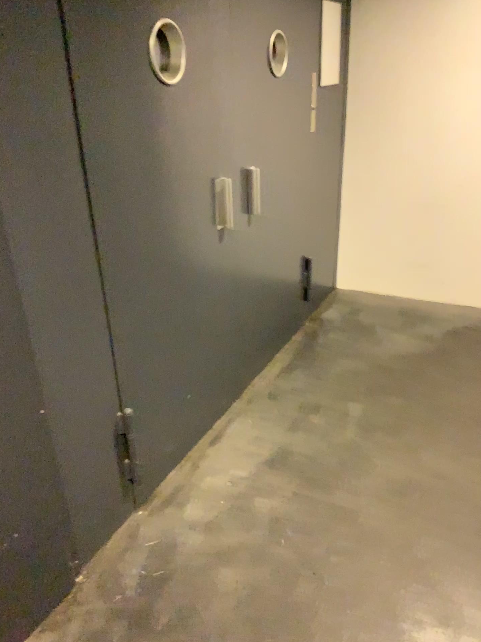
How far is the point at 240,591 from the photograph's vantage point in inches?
67.1

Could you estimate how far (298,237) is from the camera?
3.19 m

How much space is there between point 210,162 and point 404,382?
149 centimetres

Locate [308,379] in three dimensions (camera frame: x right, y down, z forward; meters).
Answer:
(0.36, 0.31, 2.84)

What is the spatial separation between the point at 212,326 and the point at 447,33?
7.21ft

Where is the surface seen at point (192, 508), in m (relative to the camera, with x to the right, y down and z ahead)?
(-0.18, 0.70, 2.03)

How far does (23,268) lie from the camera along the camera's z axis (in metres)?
1.38

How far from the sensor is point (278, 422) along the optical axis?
2508 mm

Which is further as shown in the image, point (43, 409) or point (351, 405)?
point (351, 405)

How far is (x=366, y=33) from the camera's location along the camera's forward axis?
3225 millimetres

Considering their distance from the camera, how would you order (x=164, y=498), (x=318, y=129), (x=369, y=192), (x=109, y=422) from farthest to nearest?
1. (x=369, y=192)
2. (x=318, y=129)
3. (x=164, y=498)
4. (x=109, y=422)

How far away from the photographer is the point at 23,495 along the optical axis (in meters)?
1.48

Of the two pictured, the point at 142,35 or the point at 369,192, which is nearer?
the point at 142,35

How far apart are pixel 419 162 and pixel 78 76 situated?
8.30 ft

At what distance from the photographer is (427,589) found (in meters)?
1.70

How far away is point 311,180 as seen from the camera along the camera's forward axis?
323 cm

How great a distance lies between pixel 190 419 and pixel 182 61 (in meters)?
1.42

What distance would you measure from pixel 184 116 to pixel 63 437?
3.82 ft

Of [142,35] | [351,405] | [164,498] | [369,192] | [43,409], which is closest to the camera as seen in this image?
[43,409]

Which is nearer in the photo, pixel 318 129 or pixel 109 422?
pixel 109 422

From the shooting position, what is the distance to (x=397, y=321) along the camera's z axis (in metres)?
3.43

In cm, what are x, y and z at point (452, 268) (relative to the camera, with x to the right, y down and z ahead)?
(139, -34, 353)

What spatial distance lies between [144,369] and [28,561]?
71 cm
